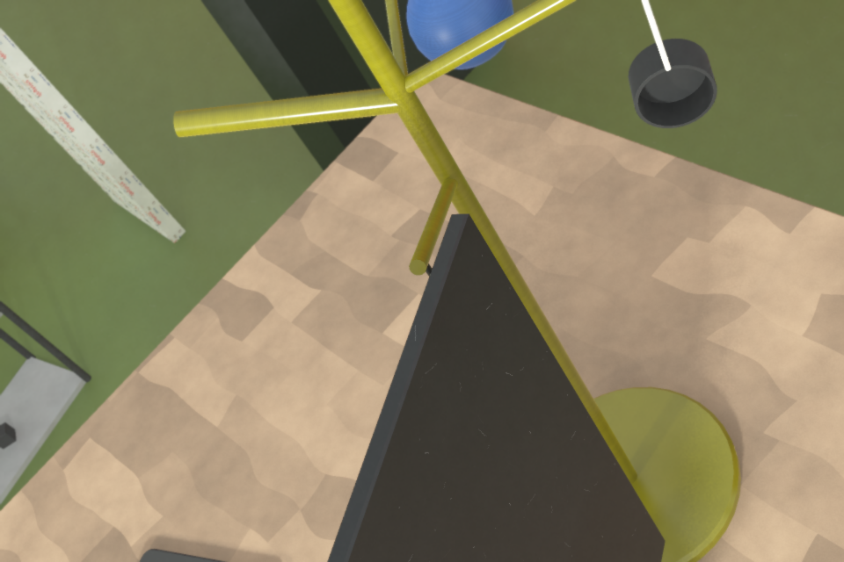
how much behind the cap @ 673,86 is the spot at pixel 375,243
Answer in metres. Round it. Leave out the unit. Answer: 0.55
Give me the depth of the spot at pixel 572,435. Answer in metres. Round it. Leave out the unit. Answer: 0.53
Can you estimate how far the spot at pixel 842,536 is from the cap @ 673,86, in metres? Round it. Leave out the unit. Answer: 0.36
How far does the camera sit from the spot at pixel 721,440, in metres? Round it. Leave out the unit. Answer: 0.78
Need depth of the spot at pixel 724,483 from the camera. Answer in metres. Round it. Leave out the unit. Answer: 0.76
